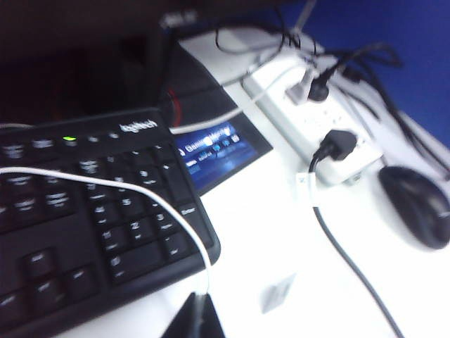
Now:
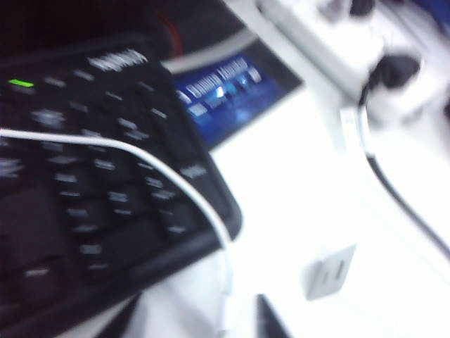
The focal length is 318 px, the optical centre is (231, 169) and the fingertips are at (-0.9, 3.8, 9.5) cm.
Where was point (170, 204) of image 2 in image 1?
[170, 233]
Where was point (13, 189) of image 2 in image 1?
[61, 214]
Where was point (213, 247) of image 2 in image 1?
[199, 266]
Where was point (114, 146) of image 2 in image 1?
[131, 188]
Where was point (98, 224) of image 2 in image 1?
[118, 244]
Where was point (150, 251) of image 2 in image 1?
[155, 265]
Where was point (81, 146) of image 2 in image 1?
[108, 186]
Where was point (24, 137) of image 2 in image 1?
[68, 178]
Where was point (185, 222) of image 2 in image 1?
[181, 247]
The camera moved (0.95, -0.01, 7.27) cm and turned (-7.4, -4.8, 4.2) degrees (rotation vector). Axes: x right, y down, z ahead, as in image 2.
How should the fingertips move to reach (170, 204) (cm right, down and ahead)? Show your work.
Match in image 1: (170, 233)
Lens distortion: small
Without the rotation = (170, 233) rotated by (7.4, 4.8, -4.2) degrees = (201, 194)
Parallax in x = 201 − 170 = 31 px
Pixels from centre = 201 − 231 = -30 px
Depth = (focal length × move right − pixels from centre × move ahead) / parallax = (318 × 0.95 − (-30) × 7.27) / 31 = (302.1 − (-218.1)) / 31 = 520.2 / 31 = 16.8 cm
Right of the camera = (x − centre x) × depth / focal length = (170 − 231) × 16.8 / 318 = -3.2 cm
Down from the camera = (y − centre y) × depth / focal length = (204 − 169) × 16.8 / 318 = 1.8 cm
Offset = (right, down, depth) − fingertips = (-3.2, 1.8, 16.8) − (-0.9, 3.8, 9.5) = (-2.3, -2.0, 7.3) cm
Would closing now pinch that exact spot? no
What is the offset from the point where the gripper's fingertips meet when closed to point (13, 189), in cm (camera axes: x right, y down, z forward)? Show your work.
Match in image 1: (61, 214)
Lens distortion: small
Without the rotation = (61, 214) rotated by (7.4, 4.8, -4.2) degrees = (98, 182)
Parallax in x = 98 − 13 = 85 px
Pixels from centre = 98 − 231 = -133 px
Depth = (focal length × move right − pixels from centre × move ahead) / parallax = (318 × 0.95 − (-133) × 7.27) / 85 = (302.1 − (-966.91)) / 85 = 1269.01 / 85 = 14.9 cm
Right of the camera = (x − centre x) × depth / focal length = (13 − 231) × 14.9 / 318 = -10.2 cm
Down from the camera = (y − centre y) × depth / focal length = (189 − 169) × 14.9 / 318 = 0.9 cm
Offset = (right, down, depth) − fingertips = (-10.2, 0.9, 14.9) − (-0.9, 3.8, 9.5) = (-9.3, -2.9, 5.4) cm
Would closing now pinch that exact spot? no
